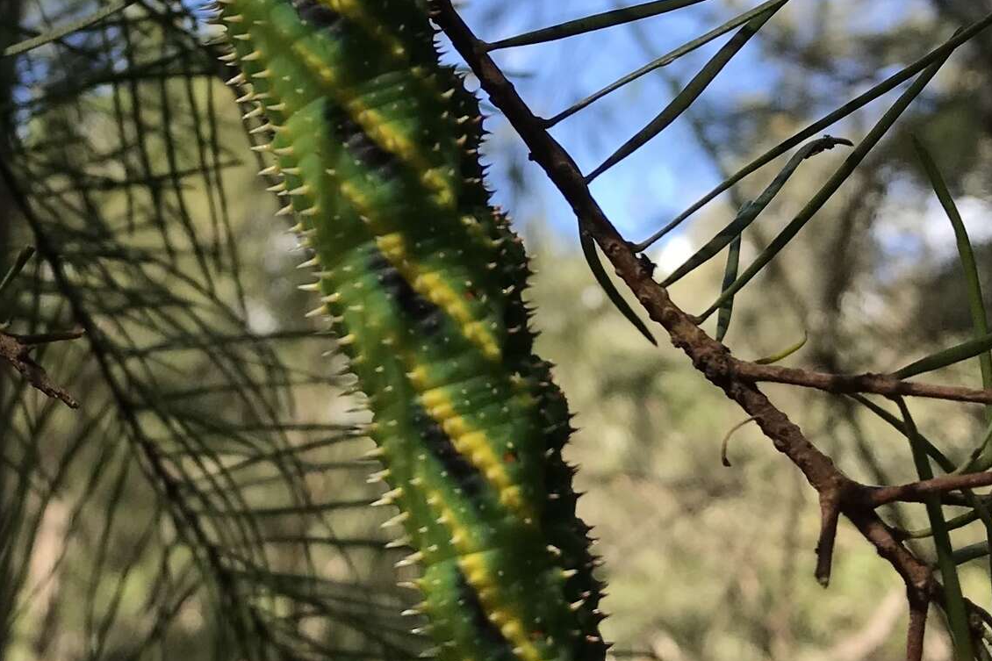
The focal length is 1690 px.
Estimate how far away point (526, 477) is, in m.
0.126
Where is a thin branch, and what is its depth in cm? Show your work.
Location: (682, 326)
Opposite edges: (434, 8), (919, 595)
Apparent size = sqrt((919 - 434)**2 + (595 - 8)**2) = 761 px
Actual size ~ 5.5 cm
Depth = focal length * actual size / apparent size = 1690 * 5.5 / 761 = 12.2 cm
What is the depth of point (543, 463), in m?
0.127
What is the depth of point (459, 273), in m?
0.128
